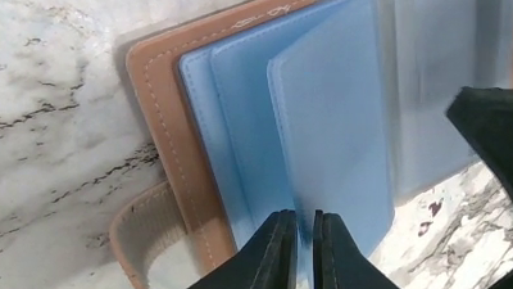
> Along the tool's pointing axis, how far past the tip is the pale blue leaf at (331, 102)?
about 0.030 m
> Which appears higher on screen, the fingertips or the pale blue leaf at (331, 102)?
the pale blue leaf at (331, 102)
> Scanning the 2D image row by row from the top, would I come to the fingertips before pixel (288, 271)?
yes
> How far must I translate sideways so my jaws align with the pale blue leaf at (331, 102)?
right: 0.008 m
